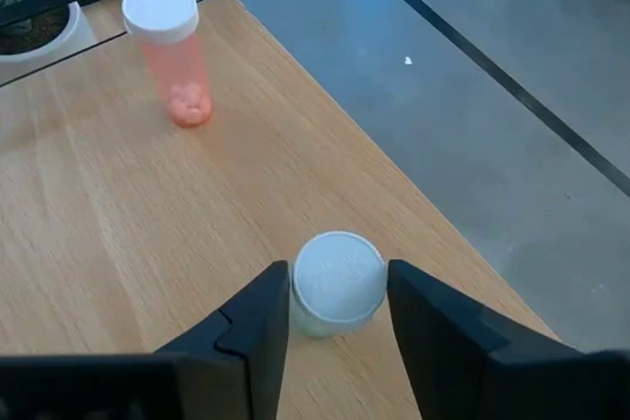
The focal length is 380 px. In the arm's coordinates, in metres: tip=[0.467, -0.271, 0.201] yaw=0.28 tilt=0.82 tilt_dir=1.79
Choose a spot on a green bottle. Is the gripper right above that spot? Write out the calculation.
Green bottle: at (337, 278)
Spot straight below the gripper: (345, 275)
Error right in the image: about -0.004 m
Error up in the image: about -0.004 m
Image right, in the arm's axes = (cos(yaw), sin(yaw)) = (cos(0.28), sin(0.28)) = (0.961, 0.276)
Image up, in the arm's axes = (-sin(yaw), cos(yaw)) = (-0.276, 0.961)
Move = error right * image right + error up * image up = -0.004 * (0.961, 0.276) + (-0.004) * (-0.276, 0.961) = (-0.003, -0.005) m
Target = tip + move = (0.467, -0.271) + (-0.003, -0.005) = (0.464, -0.276) m
Length of the move = sqrt((-0.003)^2 + (-0.005)^2) = 0.006 m
Lined up (within 0.02 m)? 0.006 < 0.02, so yes
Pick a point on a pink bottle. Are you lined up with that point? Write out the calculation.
Pink bottle: at (176, 64)
Spot straight below the gripper: (345, 275)
Error right in the image: about -0.064 m
Error up in the image: about 0.088 m
Image right, in the arm's axes = (cos(yaw), sin(yaw)) = (cos(0.28), sin(0.28)) = (0.961, 0.276)
Image up, in the arm's axes = (-sin(yaw), cos(yaw)) = (-0.276, 0.961)
Move = error right * image right + error up * image up = -0.064 * (0.961, 0.276) + 0.088 * (-0.276, 0.961) = (-0.086, 0.067) m
Target = tip + move = (0.467, -0.271) + (-0.086, 0.067) = (0.381, -0.204) m
Length of the move = sqrt((-0.086)^2 + 0.067^2) = 0.109 m
Lined up (within 0.02 m)? 0.109 >= 0.02, so no
